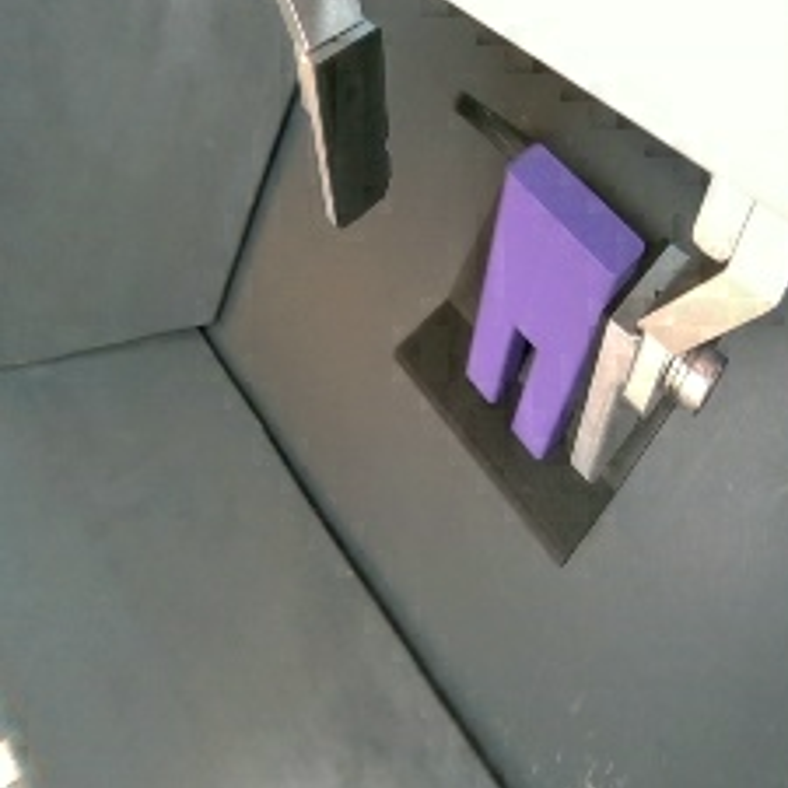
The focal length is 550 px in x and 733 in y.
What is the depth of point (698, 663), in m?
0.262
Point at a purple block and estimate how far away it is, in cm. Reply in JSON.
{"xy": [558, 257], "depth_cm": 20.2}
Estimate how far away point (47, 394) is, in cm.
40.6
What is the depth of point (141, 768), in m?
0.320
